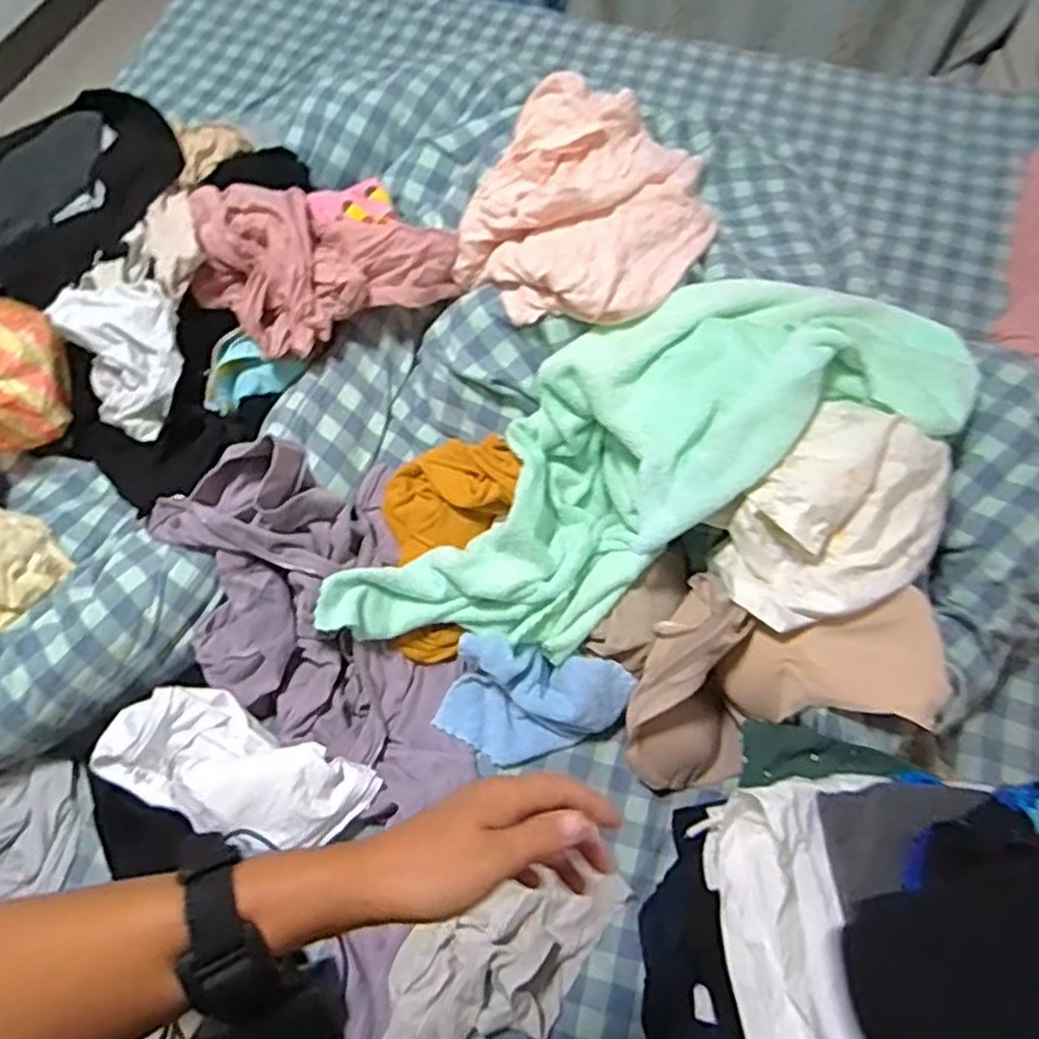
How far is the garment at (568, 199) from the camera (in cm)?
91.7
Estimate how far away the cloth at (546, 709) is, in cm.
86.1
